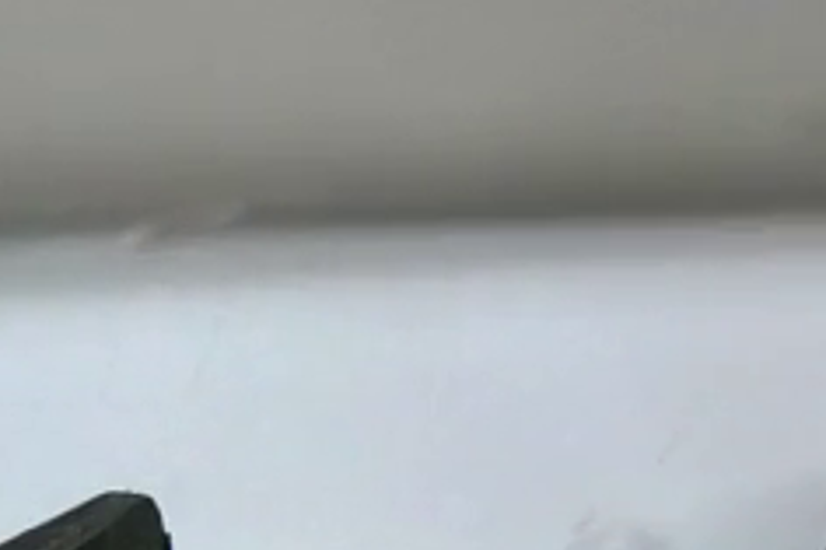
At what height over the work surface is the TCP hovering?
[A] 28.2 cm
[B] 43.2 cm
B
